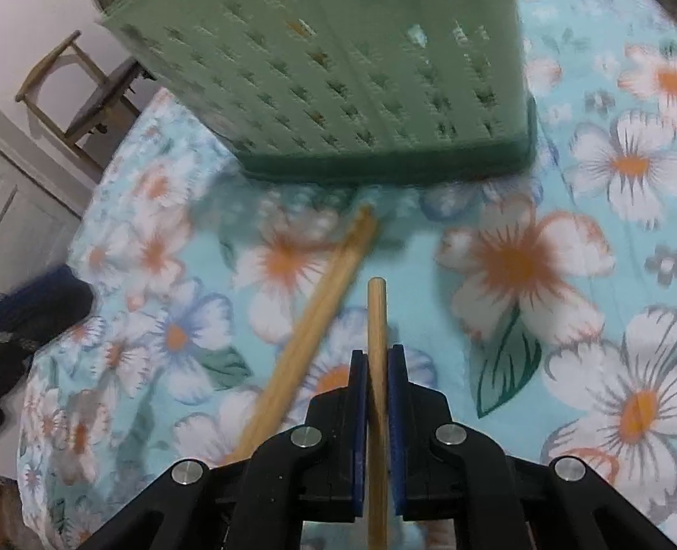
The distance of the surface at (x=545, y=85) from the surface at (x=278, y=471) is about 21.4cm.
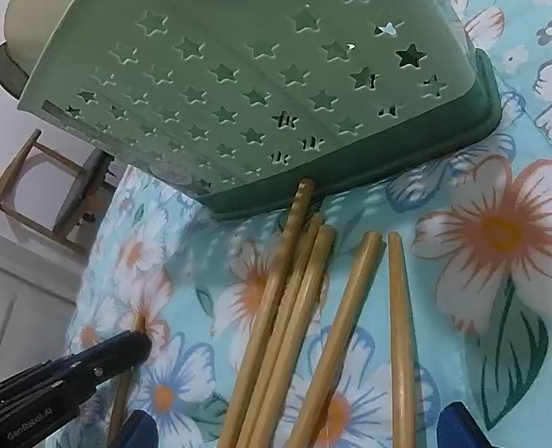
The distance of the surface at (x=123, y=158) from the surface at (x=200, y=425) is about 14.3cm.
